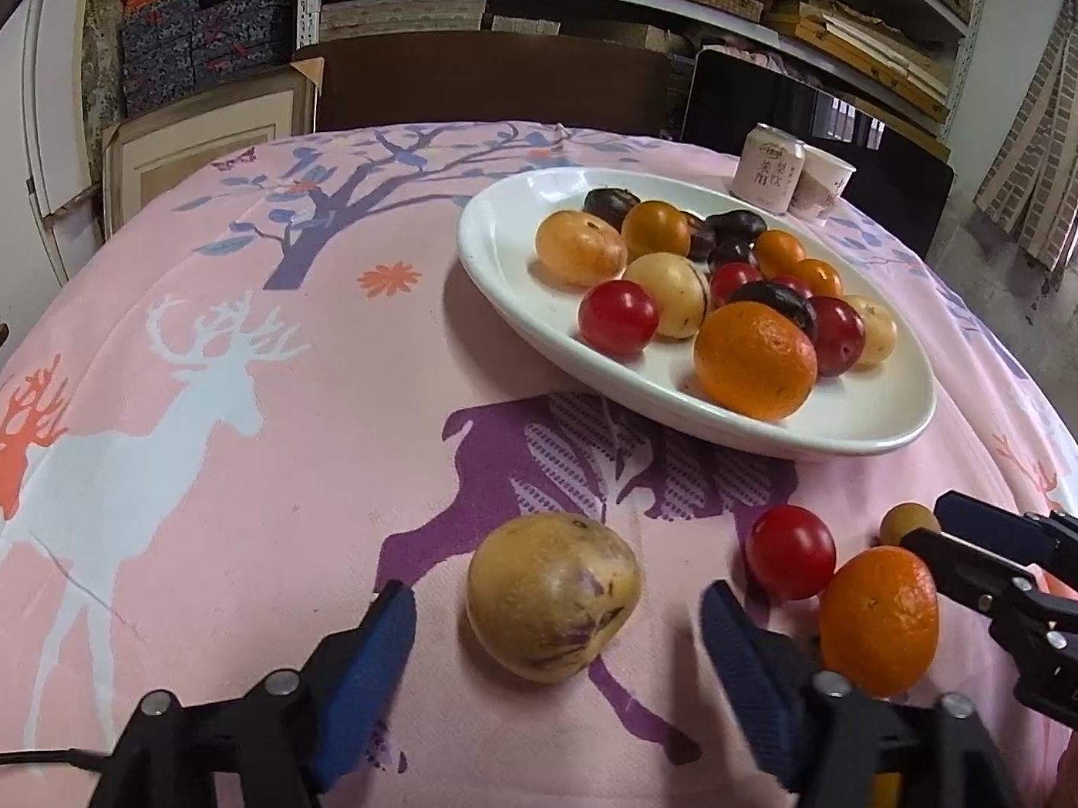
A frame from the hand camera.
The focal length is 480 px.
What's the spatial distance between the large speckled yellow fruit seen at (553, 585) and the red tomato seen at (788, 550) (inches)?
3.0 inches
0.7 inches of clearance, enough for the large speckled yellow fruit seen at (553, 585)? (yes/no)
No
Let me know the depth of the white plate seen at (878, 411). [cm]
18.9 centimeters
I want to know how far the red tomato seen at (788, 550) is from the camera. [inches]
4.9 inches
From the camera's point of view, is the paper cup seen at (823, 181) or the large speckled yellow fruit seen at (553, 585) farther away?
The paper cup
